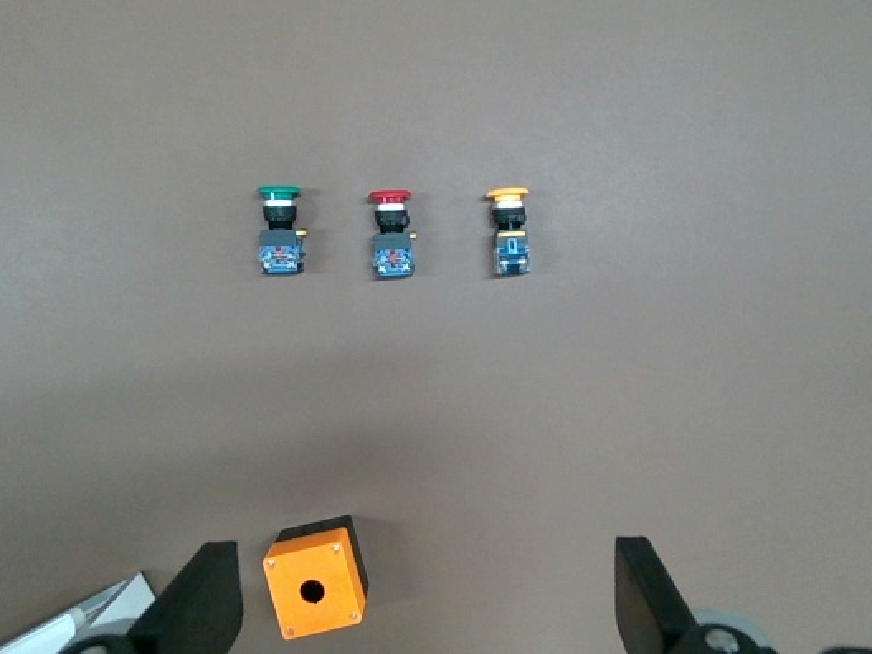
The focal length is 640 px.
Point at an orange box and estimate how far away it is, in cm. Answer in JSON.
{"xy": [312, 563], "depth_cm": 56.6}
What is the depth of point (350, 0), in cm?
57.5
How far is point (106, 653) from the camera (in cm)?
10.4
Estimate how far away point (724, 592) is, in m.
0.64
